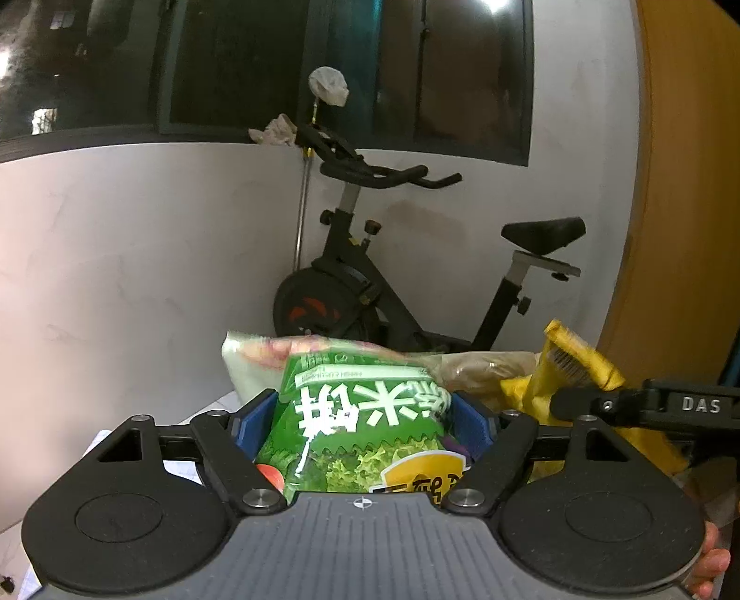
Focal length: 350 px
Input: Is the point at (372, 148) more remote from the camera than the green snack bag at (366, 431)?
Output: yes
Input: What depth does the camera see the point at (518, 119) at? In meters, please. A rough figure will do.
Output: I'd estimate 0.98 meters.
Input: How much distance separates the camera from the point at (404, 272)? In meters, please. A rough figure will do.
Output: 1.31 meters.
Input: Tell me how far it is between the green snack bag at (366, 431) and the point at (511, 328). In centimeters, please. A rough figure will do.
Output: Looks like 111 centimeters.
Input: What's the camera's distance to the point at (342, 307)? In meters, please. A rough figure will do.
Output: It's about 1.03 meters away.
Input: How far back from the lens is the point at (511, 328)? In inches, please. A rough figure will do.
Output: It's about 44 inches away.
